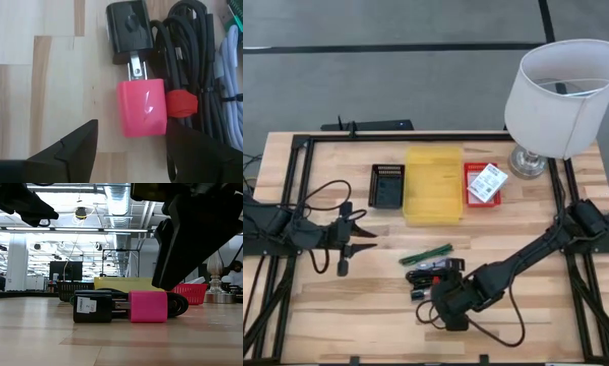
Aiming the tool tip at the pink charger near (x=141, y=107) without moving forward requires 0.3 inches to the right and 0.3 inches up.
